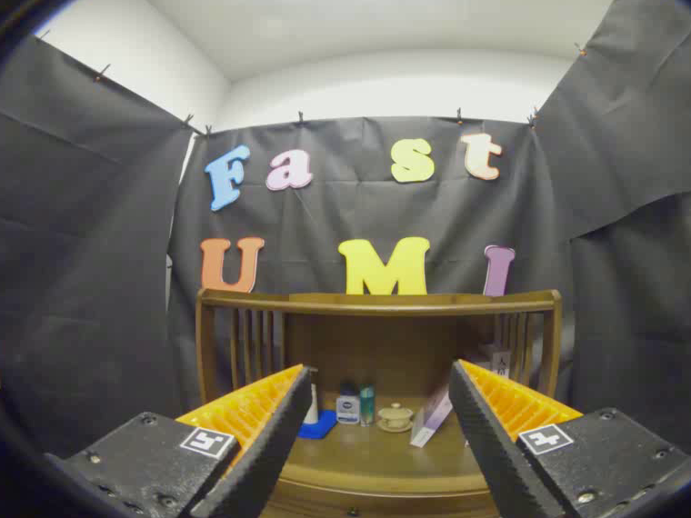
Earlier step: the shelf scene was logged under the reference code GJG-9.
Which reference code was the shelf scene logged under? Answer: The shelf scene was logged under the code GJG-9.
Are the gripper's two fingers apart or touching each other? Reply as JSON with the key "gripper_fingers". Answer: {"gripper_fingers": "apart"}
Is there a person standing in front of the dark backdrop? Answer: No, nobody is there.
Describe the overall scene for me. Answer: A two-fingered gripper with orange ribbed pads faces a wooden shelf unit holding a few small items, including bottles, a lidded cup and a long pale box. Behind it hang dark sheets decorated with large colourful letters. The upper walls and ceiling are white.
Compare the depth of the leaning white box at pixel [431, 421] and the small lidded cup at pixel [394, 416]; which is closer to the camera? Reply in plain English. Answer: The leaning white box at pixel [431, 421] and the small lidded cup at pixel [394, 416] differ in depth, and the closer of them is the leaning white box.
